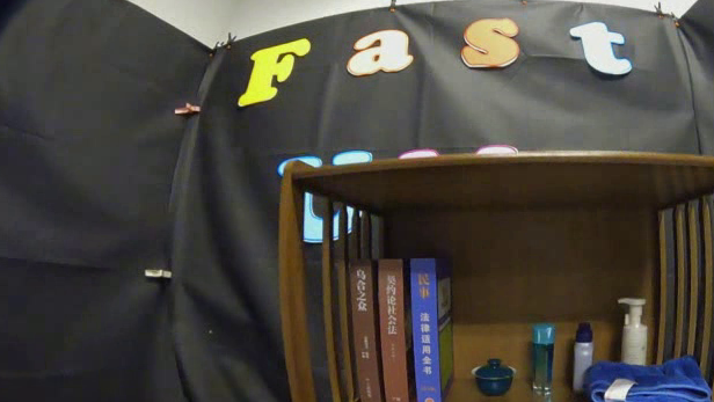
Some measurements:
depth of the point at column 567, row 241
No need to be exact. approx. 0.62 metres
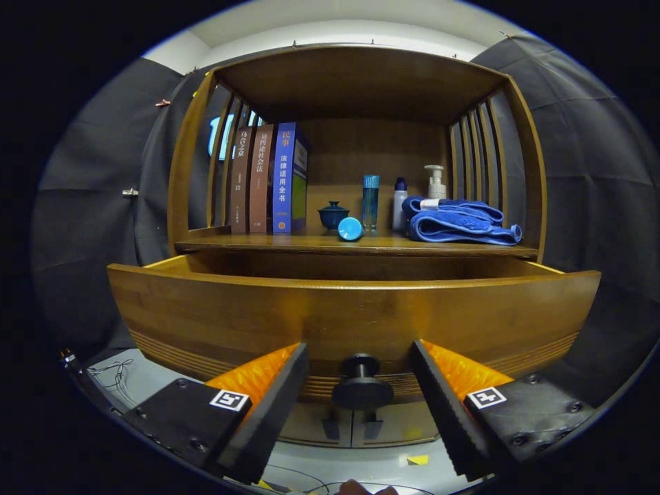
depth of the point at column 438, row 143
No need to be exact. approx. 0.53 metres
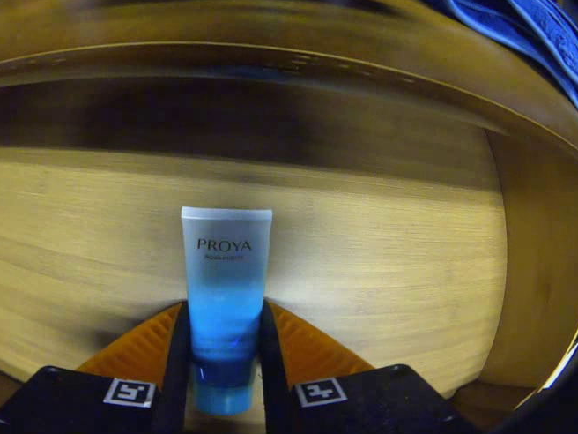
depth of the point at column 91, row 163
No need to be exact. approx. 0.14 metres
